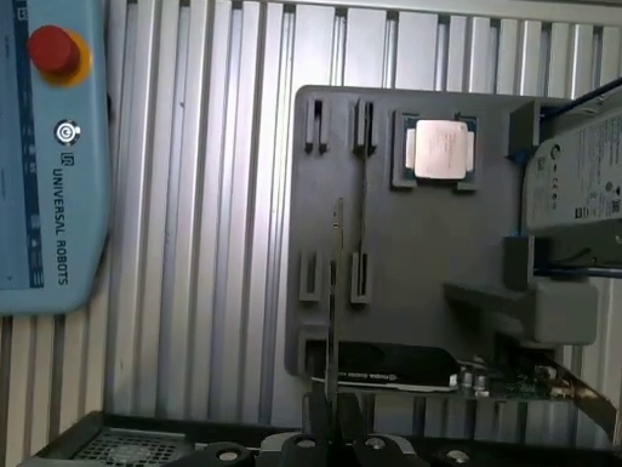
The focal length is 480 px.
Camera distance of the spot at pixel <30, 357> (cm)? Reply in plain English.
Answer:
It's 34.5cm away.
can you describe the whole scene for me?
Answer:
it's a view down onto a ribbed metal surface, with a grey fixture holding a silver processor, a hard drive on the right and a black card with a green circuit board near the bottom. a light blue universal robots controller with a red button sits on the left. a thin upright piece sticks up from the gripper at the bottom edge.
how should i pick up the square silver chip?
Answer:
hold it gently by its edges and don't touch the contacts underneath.
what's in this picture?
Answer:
a grey holder with computer parts in it sits on a ribbed metal table, next to a light blue universal robots pendant.
